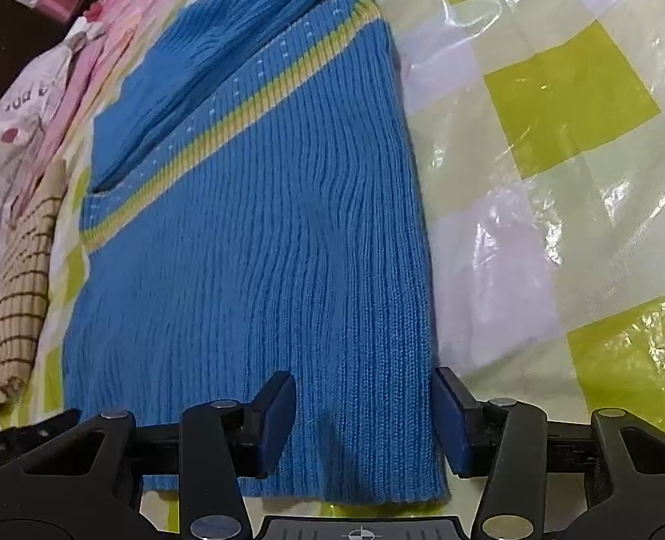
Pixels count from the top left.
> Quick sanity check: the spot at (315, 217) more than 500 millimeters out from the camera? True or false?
False.
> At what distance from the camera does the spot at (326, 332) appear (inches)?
7 inches.
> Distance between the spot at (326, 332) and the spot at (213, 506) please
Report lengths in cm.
13 centimeters.
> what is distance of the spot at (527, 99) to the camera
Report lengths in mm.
173 millimeters.
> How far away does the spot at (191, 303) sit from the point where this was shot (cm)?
26 centimeters.
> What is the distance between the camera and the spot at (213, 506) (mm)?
62 millimeters.
